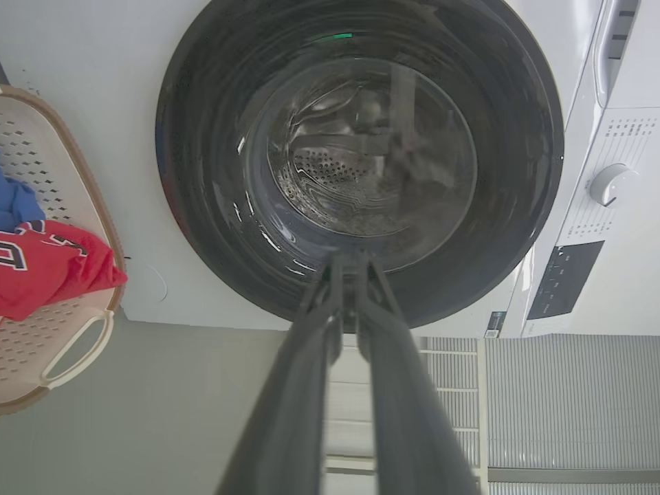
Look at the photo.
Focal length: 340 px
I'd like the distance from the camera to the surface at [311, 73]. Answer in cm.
40
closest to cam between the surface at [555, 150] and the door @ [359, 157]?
surface at [555, 150]
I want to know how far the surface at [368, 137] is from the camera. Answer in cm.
46
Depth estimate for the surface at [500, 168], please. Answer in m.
0.39
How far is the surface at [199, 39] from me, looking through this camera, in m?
0.35
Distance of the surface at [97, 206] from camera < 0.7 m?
yes
